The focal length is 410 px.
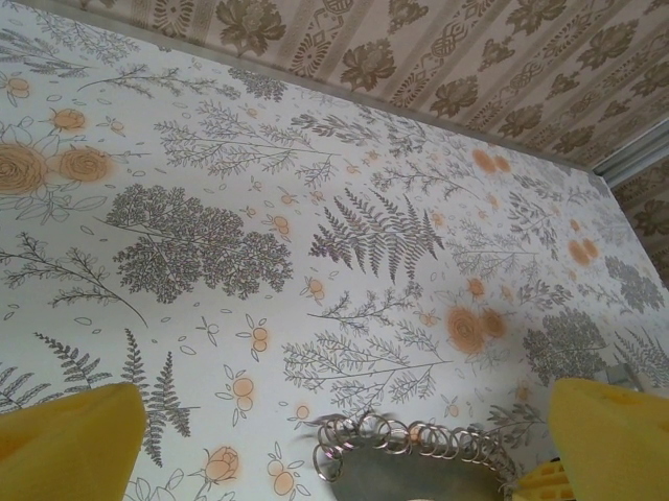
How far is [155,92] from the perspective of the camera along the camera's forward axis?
1.092 ft

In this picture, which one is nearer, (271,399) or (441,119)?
(271,399)

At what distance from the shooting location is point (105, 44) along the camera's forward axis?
331 millimetres

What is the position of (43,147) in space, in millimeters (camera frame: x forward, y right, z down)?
(266, -195, -69)

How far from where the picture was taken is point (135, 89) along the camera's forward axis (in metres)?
0.33

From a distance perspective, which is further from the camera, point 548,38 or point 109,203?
point 548,38

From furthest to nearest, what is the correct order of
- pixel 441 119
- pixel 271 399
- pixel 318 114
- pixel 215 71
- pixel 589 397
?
pixel 441 119, pixel 318 114, pixel 215 71, pixel 271 399, pixel 589 397

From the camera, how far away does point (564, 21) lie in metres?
0.47

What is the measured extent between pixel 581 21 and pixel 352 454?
534 millimetres

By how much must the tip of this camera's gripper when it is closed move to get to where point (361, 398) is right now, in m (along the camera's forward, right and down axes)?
(0.199, 0.015, 0.072)

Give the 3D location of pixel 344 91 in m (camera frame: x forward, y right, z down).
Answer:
(0.490, 0.008, -0.193)

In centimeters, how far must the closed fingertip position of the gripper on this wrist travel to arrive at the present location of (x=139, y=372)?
18.4

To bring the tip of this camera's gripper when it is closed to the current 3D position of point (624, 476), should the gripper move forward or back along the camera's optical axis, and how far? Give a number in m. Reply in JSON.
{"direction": "back", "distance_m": 0.024}

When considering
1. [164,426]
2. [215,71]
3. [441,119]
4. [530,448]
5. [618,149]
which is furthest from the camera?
[618,149]

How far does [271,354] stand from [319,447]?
67 mm

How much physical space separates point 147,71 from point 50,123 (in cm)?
9.7

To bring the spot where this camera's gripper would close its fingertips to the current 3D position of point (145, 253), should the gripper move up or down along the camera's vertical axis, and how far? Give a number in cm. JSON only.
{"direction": "up", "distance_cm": 3.3}

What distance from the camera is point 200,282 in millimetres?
276

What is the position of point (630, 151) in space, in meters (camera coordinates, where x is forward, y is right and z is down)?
(0.731, 0.531, -0.180)

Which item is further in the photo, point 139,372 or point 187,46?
point 187,46

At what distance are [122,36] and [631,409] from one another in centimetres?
41.9

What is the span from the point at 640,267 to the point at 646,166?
222 millimetres

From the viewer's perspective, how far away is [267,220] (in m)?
0.33

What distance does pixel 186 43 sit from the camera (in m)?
0.40

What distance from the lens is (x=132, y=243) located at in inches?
10.46

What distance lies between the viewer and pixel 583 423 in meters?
0.08

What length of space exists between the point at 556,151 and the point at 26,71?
2.428ft
